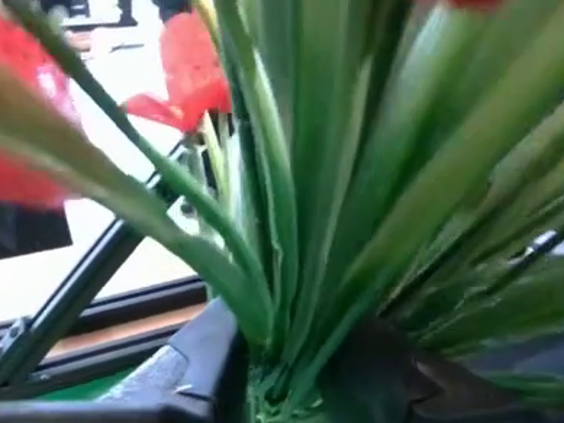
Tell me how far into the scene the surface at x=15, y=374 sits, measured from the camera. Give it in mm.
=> That's 309 mm.
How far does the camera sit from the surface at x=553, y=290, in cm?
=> About 9.5 cm from the camera.
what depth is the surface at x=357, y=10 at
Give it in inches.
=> Roughly 2.8 in.
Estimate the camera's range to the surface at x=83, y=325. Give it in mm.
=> Roughly 367 mm from the viewpoint.
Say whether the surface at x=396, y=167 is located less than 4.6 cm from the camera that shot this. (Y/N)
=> N
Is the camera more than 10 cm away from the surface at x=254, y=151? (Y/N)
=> N
